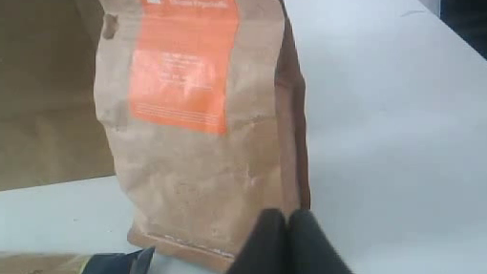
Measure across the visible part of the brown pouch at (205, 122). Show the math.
Physical span ≈ 13.3 cm
Endpoints: (105, 127), (304, 118)
Span in the image = √((304 − 105)² + (127 − 118)²) = 199 px
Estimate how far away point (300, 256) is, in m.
0.09
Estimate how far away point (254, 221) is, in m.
0.29
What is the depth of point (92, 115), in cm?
39.3
